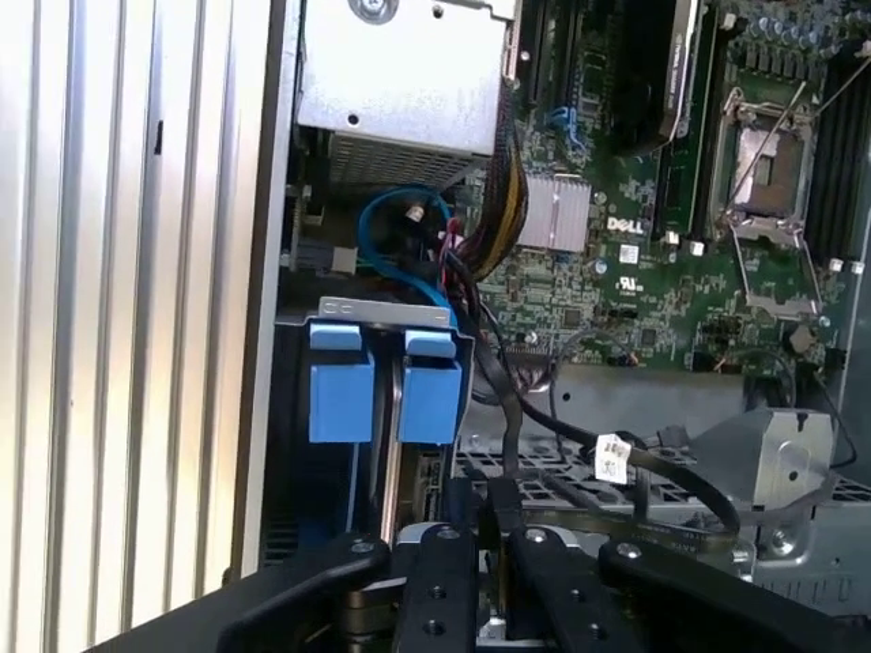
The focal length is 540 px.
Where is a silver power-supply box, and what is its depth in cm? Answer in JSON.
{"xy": [400, 74], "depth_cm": 16.4}
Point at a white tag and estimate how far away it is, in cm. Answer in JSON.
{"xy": [613, 452], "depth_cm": 21.6}
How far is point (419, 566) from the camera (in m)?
0.100
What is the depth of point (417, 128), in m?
0.167
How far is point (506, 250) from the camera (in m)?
0.257
